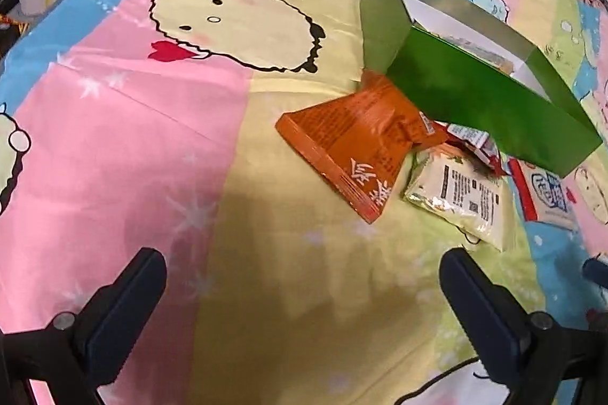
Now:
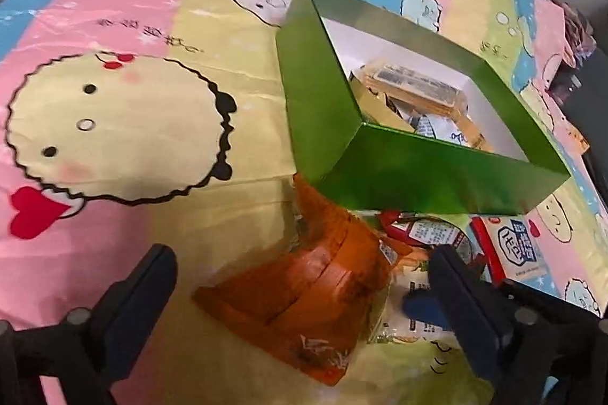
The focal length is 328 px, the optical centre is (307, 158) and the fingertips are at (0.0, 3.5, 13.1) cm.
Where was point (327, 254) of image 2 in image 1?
[377, 95]
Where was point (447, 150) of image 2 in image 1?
[484, 71]
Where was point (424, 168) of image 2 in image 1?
[466, 93]
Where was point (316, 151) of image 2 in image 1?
[380, 63]
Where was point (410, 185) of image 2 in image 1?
[454, 101]
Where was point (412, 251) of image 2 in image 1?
[449, 143]
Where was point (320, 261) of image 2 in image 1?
[371, 99]
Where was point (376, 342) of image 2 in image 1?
[411, 202]
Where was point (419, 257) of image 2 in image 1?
[454, 152]
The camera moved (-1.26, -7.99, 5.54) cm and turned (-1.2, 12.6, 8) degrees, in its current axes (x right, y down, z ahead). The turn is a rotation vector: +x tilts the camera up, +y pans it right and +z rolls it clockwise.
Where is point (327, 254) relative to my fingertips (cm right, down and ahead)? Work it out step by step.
Same point in image 1: (377, 95)
Lens distortion: small
Without the rotation = (377, 95) rotated by (1.2, -12.6, -8) degrees = (294, 85)
Shift in y = 85 - 254 = -169 px
Pixels from centre = 85 - 158 = -73 px
Depth = (focal length * move down - pixels from centre * move ahead) / shift = (328 * (-7.99) - (-73) * 5.54) / (-169) = (-2620.72 - (-404.42)) / (-169) = -2216.3 / (-169) = 13.1 cm
Right of the camera ≈ 0.8 cm
Down from the camera ≈ 4.0 cm
From the fingertips = (right, down, depth) - fingertips = (0.8, 4.0, 13.1) - (0.0, 3.5, 13.1) = (0.8, 0.5, 0.0) cm
Would the fingertips close on that exact spot? yes
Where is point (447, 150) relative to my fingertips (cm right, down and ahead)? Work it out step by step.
Same point in image 1: (484, 71)
Lens distortion: too large to triangulate
Depth ≈ 17.0 cm
Right of the camera ≈ 7.8 cm
Down from the camera ≈ -0.4 cm
From the fingertips = (right, down, depth) - fingertips = (7.8, -0.4, 17.0) - (0.0, 3.5, 13.1) = (7.8, -3.9, 3.9) cm
Would the fingertips close on that exact spot? no
